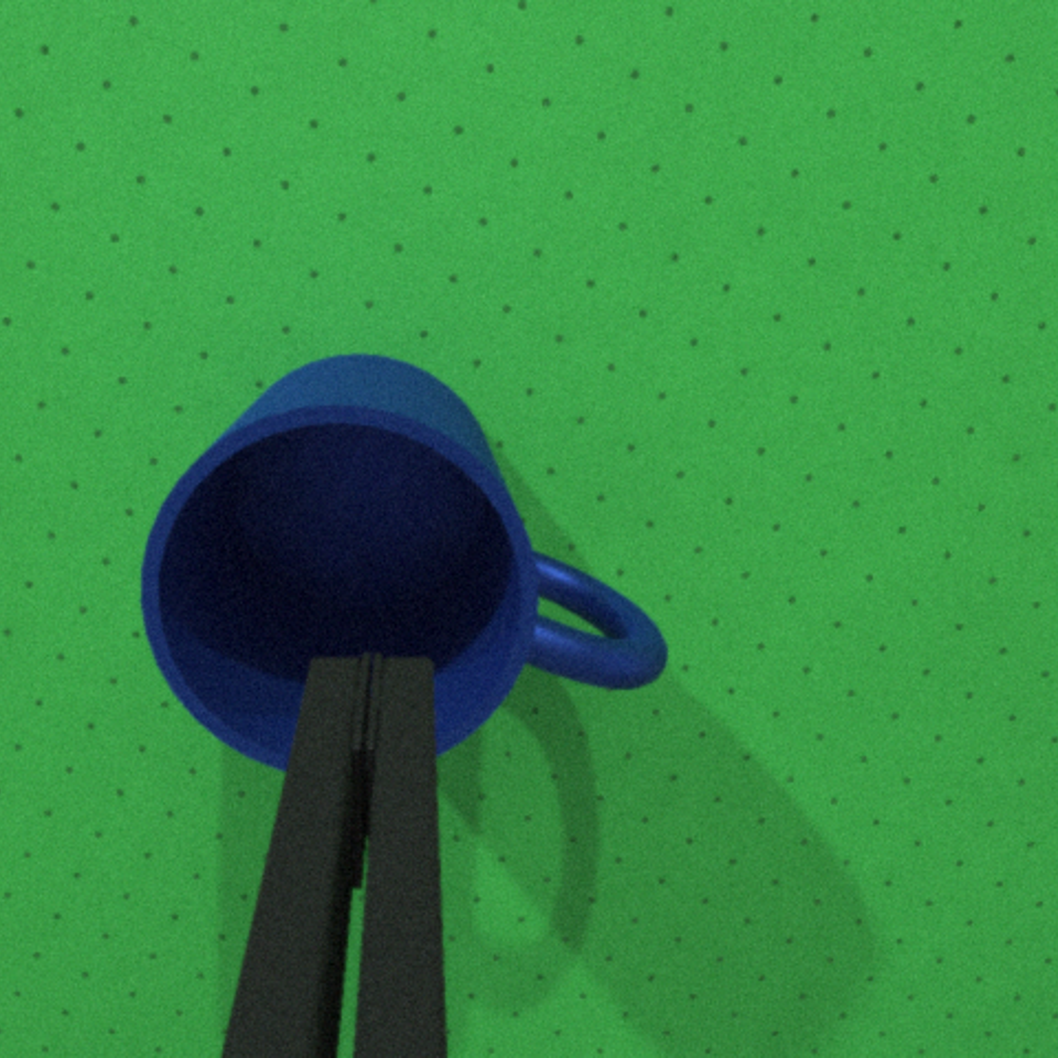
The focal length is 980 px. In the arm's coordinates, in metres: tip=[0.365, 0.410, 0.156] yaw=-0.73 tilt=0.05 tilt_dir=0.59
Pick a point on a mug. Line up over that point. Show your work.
Mug: pixel (364, 563)
Spot straight below the gripper: (385, 522)
Error right in the picture ≈ -0.006 m
Error up in the picture ≈ -0.011 m
Picture right, in the arm's axes = (cos(yaw), sin(yaw)) = (cos(-0.73), sin(-0.73)) = (0.745, -0.667)
Picture up, in the arm's axes = (-sin(yaw), cos(yaw)) = (0.667, 0.745)
Move = error right · picture right + error up · picture up = -0.006 · (0.745, -0.667) + (-0.011) · (0.667, 0.745) = (-0.012, -0.004) m
Target = tip + move = (0.365, 0.410) + (-0.012, -0.004) = (0.353, 0.406) m
Distance to move = √((-0.012)² + (-0.004)²) = 0.013 m
Lined up before moving (within 0.02 m)? 0.013 < 0.02, so yes
